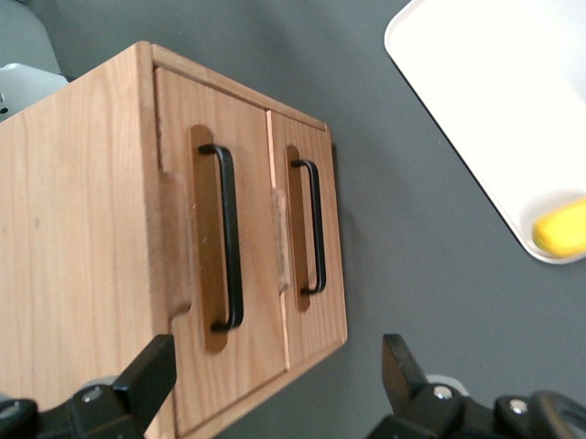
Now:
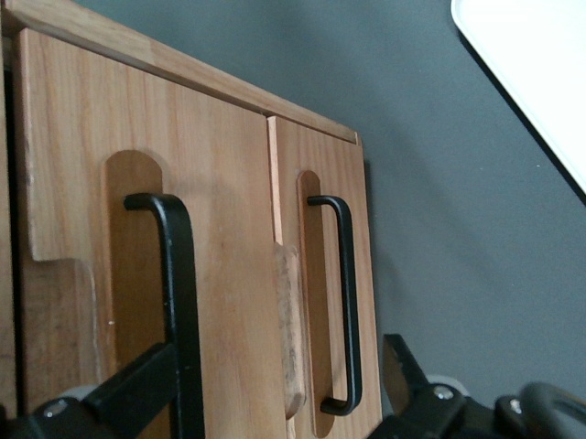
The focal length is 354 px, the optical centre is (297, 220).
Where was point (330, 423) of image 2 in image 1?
[307, 305]
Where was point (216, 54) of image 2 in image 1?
[223, 67]
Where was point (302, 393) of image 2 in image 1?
[289, 283]
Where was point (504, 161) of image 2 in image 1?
[420, 141]
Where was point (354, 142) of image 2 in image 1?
[324, 130]
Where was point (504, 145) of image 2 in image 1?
[419, 131]
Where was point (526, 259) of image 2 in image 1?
[433, 204]
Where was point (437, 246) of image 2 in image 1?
[379, 200]
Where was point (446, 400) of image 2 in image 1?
on the gripper
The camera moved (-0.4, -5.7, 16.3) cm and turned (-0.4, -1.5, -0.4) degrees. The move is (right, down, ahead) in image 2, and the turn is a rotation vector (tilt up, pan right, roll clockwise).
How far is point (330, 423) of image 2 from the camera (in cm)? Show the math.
Same point in image 1: (307, 305)
Lens distortion: small
Corrected for the turn = (307, 305) rotated by (0.4, 1.5, 0.4) degrees = (316, 303)
Disparity in y = 303 - 423 = -120 px
Pixels from centre = 303 - 220 = 83 px
Depth = (focal length * move down - pixels from centre * move ahead) / disparity = (354 * (-5.7) - 83 * 16.3) / (-120) = (-2017.8 - 1352.9) / (-120) = -3370.7 / (-120) = 28.1 cm
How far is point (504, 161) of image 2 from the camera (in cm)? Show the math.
Same point in image 1: (420, 141)
Lens distortion: small
Corrected for the turn = (420, 141) rotated by (0.4, 1.5, 0.4) degrees = (431, 139)
Disparity in x = 431 - 504 = -73 px
Pixels from centre = 431 - 297 = 134 px
Depth = (focal length * move right - pixels from centre * move ahead) / disparity = (354 * (-0.4) - 134 * 16.3) / (-73) = (-141.6 - 2184.2) / (-73) = -2325.8 / (-73) = 31.9 cm
